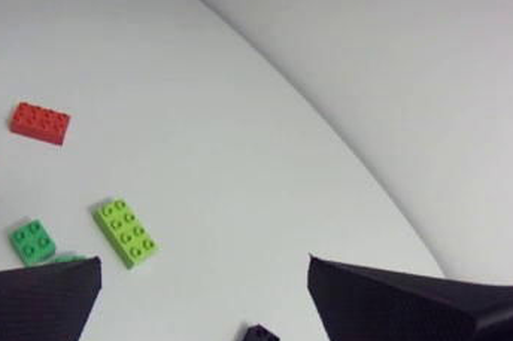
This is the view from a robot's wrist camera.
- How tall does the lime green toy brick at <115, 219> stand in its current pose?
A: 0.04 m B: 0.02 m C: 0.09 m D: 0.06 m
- B
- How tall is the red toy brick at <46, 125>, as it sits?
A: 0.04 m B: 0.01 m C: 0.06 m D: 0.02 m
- D
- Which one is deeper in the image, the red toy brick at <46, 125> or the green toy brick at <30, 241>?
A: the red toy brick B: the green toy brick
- A
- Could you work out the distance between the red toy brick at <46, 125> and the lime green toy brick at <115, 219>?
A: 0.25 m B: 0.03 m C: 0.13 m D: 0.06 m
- C
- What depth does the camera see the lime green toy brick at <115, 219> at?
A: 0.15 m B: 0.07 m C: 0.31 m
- C
